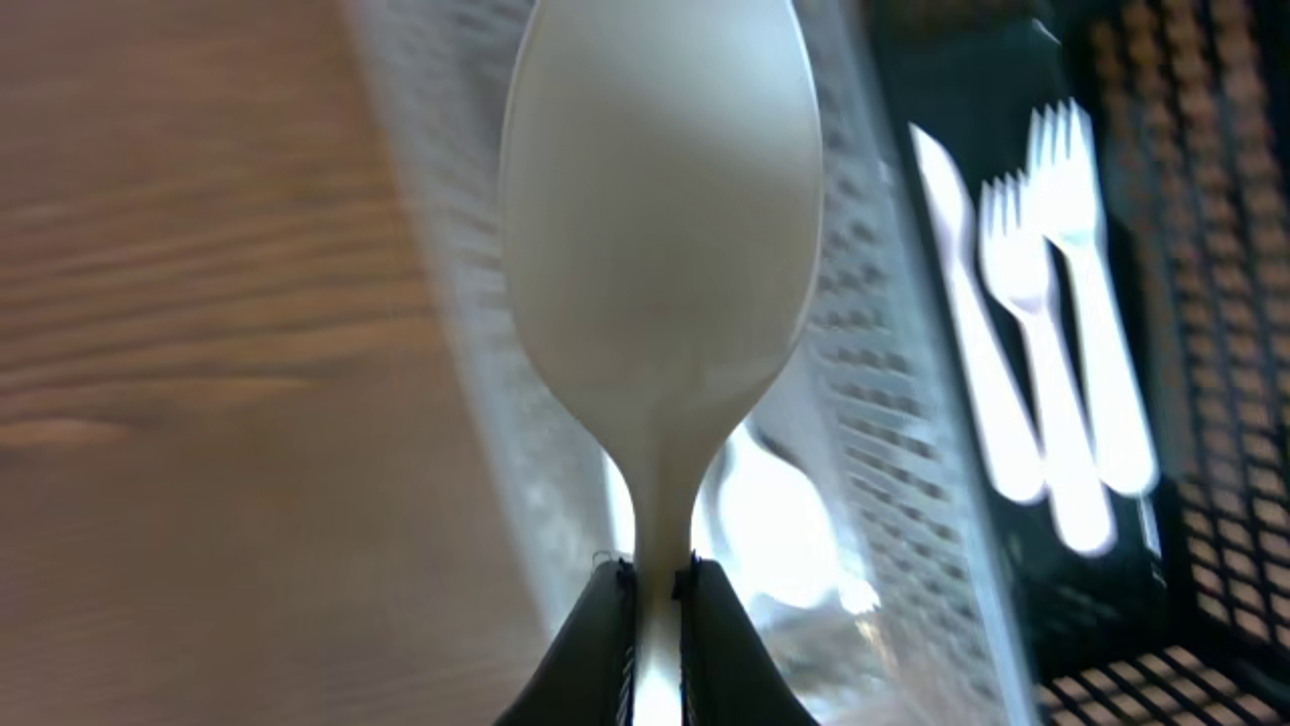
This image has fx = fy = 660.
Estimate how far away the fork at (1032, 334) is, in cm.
27.7
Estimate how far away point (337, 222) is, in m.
0.26
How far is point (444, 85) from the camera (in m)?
0.26
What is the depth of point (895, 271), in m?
0.18
